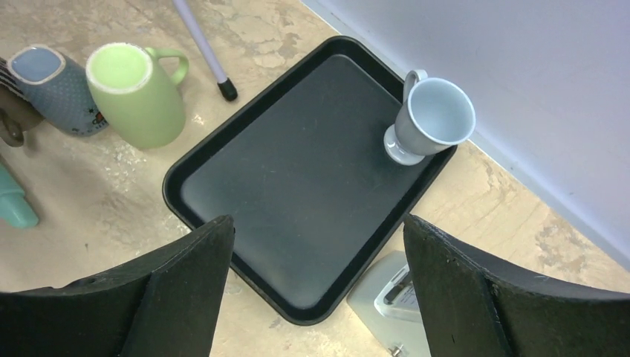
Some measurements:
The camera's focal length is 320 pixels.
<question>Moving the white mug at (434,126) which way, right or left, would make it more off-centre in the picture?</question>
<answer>right</answer>
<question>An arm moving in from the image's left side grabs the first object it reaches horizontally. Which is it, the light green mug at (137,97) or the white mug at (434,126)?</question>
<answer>the light green mug</answer>
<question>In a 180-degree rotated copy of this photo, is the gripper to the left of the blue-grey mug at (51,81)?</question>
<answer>yes</answer>
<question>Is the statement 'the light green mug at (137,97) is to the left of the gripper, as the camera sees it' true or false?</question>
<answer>true</answer>
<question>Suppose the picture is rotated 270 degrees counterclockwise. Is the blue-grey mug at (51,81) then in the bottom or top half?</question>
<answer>top</answer>
